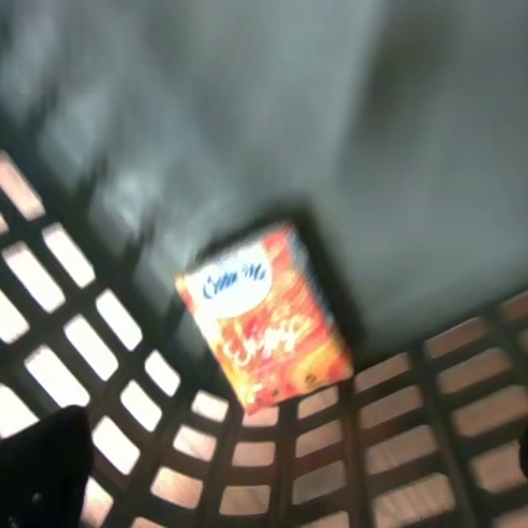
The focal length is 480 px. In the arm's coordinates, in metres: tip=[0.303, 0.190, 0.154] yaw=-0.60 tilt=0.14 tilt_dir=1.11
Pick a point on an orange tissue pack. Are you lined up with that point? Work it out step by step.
Orange tissue pack: pixel (250, 292)
Where the gripper would land: (306, 259)
Offset right in the picture: about -0.023 m
Offset up in the picture: about -0.012 m
Picture right, in the arm's axes = (cos(yaw), sin(yaw)) = (cos(-0.60), sin(-0.60)) = (0.825, -0.565)
Picture up, in the arm's axes = (-sin(yaw), cos(yaw)) = (0.565, 0.825)
Move = offset right * picture right + offset up * picture up = -0.023 * (0.825, -0.565) + (-0.012) * (0.565, 0.825) = (-0.026, 0.003) m
Goal = tip + move = (0.303, 0.190) + (-0.026, 0.003) = (0.277, 0.193) m
Distance to move = sqrt((-0.026)^2 + 0.003^2) = 0.026 m
Lined up (within 0.02 m)? 0.026 >= 0.02, so no
